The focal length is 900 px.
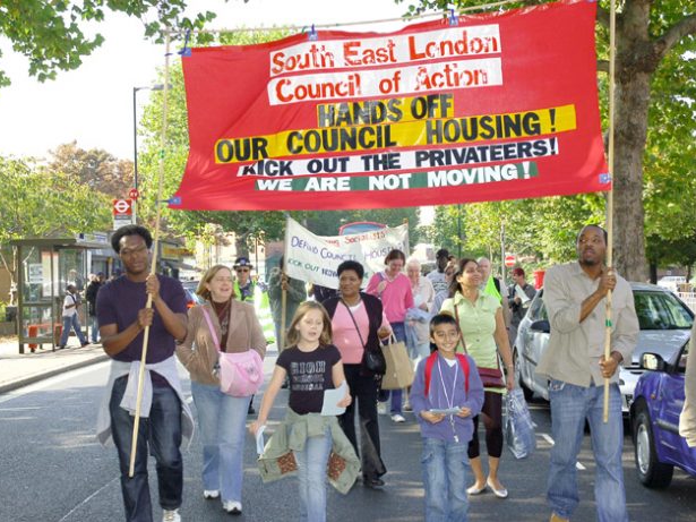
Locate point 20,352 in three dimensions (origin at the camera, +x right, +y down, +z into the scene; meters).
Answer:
(-7.74, 2.17, 21.39)

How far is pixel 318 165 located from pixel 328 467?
75.6 inches

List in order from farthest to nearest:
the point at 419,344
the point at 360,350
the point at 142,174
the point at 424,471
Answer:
the point at 142,174
the point at 419,344
the point at 360,350
the point at 424,471

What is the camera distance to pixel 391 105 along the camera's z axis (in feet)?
19.4

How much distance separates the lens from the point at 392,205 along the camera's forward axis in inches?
228

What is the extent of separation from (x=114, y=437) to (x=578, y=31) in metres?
3.84

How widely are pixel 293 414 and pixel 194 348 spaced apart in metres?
1.32

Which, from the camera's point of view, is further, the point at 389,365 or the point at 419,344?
the point at 419,344

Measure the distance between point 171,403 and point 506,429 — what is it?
9.12 ft

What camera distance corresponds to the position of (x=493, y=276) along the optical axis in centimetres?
1111

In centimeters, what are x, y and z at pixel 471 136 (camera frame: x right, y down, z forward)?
(78, -79, 574)

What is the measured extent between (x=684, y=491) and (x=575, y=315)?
263cm

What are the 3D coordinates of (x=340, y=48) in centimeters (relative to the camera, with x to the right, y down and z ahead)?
(-5, -142, 602)

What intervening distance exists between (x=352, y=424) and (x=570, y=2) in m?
3.43

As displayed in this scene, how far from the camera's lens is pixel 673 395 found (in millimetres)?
6581

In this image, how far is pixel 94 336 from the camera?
2453cm

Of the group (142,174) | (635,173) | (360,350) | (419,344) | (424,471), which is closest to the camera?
(424,471)

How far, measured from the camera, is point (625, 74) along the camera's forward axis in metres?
14.5

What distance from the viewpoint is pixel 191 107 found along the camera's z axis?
20.0ft

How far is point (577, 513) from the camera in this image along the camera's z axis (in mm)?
6294

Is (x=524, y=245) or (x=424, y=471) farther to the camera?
(x=524, y=245)

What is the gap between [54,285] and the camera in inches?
872

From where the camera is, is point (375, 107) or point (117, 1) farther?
point (117, 1)
